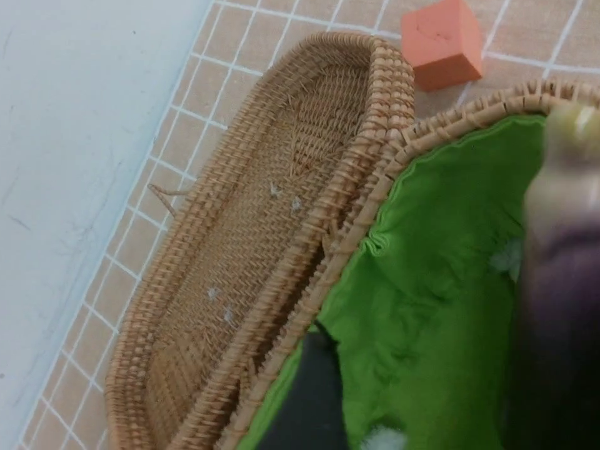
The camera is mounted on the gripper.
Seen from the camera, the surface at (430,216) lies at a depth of 23.6 cm.
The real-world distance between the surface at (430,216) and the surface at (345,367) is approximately 7.6 cm.
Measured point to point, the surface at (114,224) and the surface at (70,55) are 15.6 cm apart.
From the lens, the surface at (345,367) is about 25.0 cm away.
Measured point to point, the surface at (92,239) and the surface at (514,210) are 39.5 cm apart.
